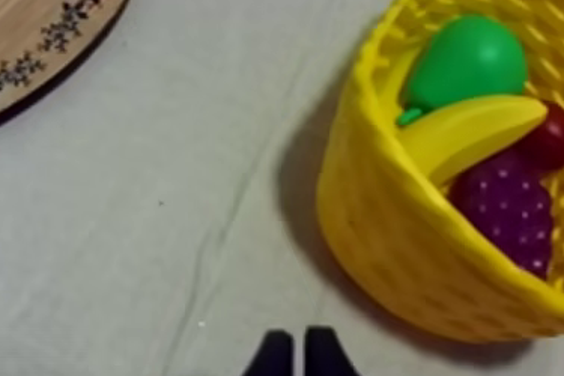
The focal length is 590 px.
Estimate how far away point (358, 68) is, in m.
0.212
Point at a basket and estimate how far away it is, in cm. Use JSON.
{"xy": [402, 226], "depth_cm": 22.1}
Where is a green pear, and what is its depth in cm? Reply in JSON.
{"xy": [471, 59], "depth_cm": 31.5}
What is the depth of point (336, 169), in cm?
25.1
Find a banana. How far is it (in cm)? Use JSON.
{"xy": [473, 136], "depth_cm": 29.0}
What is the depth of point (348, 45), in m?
0.360
